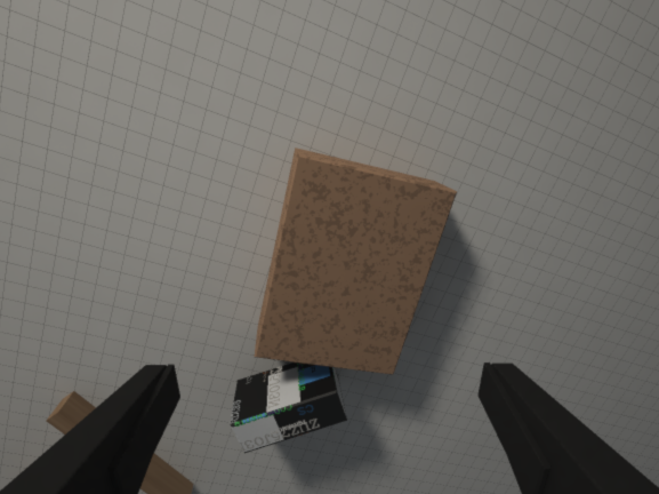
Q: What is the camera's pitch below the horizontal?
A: 69°
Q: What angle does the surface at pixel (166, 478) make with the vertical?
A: 0°
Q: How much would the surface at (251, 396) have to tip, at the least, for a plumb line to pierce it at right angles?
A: 90°
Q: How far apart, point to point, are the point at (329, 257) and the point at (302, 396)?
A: 70 mm
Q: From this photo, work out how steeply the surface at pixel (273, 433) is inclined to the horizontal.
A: 0°
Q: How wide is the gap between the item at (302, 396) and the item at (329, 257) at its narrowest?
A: 8 mm
